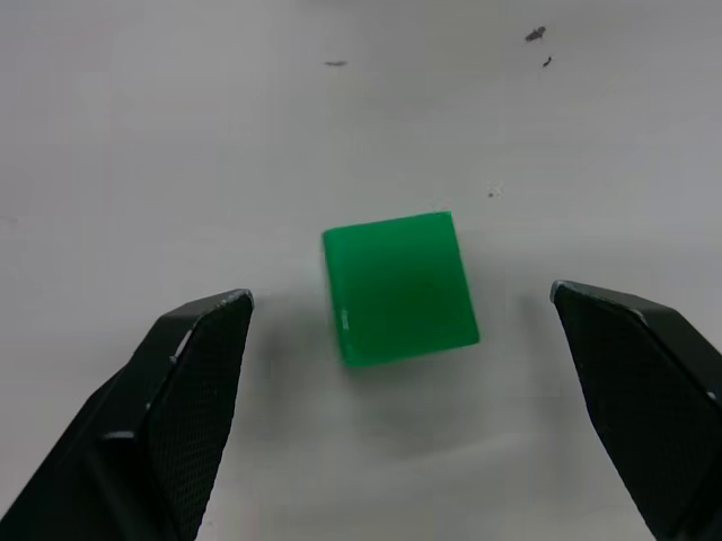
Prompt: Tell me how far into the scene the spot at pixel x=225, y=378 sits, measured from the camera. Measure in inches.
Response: ~3.3 in

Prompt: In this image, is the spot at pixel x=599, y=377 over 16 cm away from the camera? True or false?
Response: false

